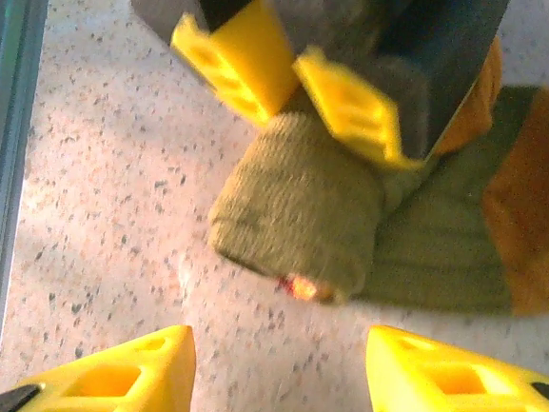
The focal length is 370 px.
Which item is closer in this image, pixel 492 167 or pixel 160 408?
pixel 160 408

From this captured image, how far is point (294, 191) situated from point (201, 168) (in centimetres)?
7.4

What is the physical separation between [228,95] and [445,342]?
0.325ft

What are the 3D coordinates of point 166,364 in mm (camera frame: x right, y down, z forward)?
(-21, 31, 72)

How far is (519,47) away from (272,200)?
0.132 meters

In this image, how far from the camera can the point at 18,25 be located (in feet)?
0.725

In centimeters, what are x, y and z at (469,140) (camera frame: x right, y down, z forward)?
(6.5, -2.2, 12.4)

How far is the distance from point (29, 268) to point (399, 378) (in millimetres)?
150

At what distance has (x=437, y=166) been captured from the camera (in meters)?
0.128

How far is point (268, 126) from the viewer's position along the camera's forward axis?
0.334 feet

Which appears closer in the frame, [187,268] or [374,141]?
[374,141]

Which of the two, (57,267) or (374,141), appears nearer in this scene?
(374,141)

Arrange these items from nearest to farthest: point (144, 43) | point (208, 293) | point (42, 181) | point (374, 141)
1. point (374, 141)
2. point (208, 293)
3. point (42, 181)
4. point (144, 43)

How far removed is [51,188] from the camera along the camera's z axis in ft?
0.549

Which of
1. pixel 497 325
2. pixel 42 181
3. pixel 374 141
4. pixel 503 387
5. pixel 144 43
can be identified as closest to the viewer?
pixel 503 387

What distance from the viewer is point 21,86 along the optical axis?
0.654 ft

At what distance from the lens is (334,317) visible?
0.123m

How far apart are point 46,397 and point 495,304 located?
0.392ft

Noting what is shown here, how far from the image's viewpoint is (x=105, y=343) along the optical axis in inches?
5.29

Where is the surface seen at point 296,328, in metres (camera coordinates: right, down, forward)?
(0.007, 0.041, 0.124)

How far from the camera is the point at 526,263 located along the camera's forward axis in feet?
0.385

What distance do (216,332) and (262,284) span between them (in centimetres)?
2.3

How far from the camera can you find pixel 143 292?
0.139 m
